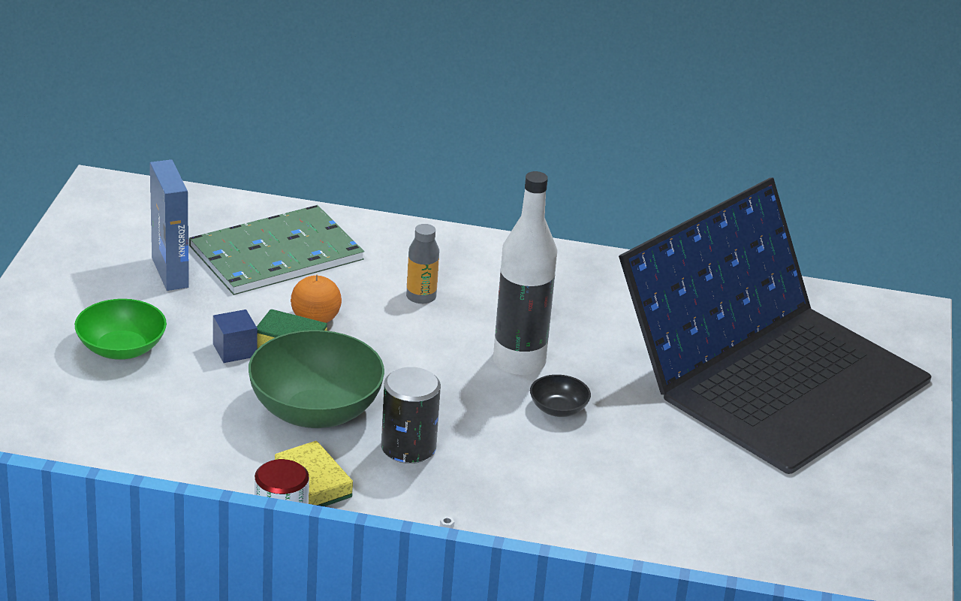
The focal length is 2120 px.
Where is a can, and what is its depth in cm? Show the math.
Position in the image: (410, 415)
Edge pixels: (408, 463), (413, 368)
Size in the image = sqrt((413 - 408)^2 + (463 - 368)^2) = 95 px
Actual size ≈ 12.6 cm
Distance from the camera = focal length * actual size / size in the image = 2120 * 12.6 / 95 = 281.2 cm
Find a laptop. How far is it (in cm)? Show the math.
Position in the image: (755, 336)
Edge pixels: (671, 228), (840, 441)
Size in the image = sqrt((840 - 671)^2 + (441 - 228)^2) = 272 px
Actual size ≈ 37.8 cm
Distance from the camera = focal length * actual size / size in the image = 2120 * 37.8 / 272 = 294.6 cm
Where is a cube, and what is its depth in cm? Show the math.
Position in the image: (234, 336)
Edge pixels: (230, 312), (239, 359)
Size in the image = sqrt((239 - 230)^2 + (359 - 312)^2) = 48 px
Actual size ≈ 6.7 cm
Distance from the camera = focal length * actual size / size in the image = 2120 * 6.7 / 48 = 295.9 cm
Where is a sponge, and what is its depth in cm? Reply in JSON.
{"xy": [321, 473], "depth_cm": 273.6}
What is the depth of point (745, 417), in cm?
292.4
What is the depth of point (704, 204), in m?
4.717
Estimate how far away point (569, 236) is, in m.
4.569
